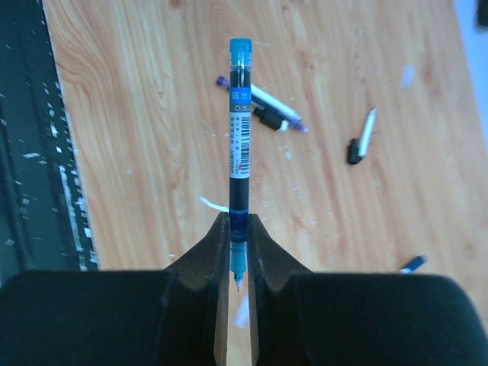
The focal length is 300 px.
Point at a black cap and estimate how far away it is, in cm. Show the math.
Location: (353, 149)
Edge pixels: (354, 138), (354, 164)
Apparent size = 164 − 138 = 26 px
Actual size ≈ 3.5 cm
Depth = focal length × actual size / apparent size = 300 × 3.5 / 26 = 40.4 cm
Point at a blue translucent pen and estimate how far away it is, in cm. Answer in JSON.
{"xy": [241, 46], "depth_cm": 12.3}
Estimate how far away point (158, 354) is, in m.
0.028
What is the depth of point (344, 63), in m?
0.404
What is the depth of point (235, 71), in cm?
12.5
